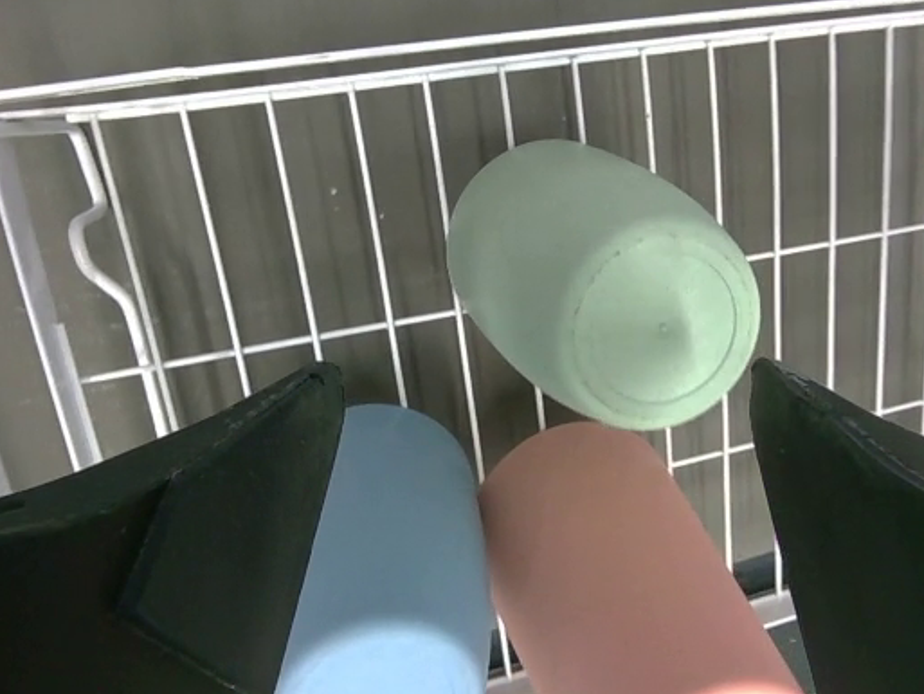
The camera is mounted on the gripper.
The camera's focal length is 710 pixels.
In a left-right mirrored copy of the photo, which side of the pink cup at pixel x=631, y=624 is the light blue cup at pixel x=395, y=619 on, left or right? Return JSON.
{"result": "right"}
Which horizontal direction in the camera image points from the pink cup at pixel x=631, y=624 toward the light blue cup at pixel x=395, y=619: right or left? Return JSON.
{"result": "left"}
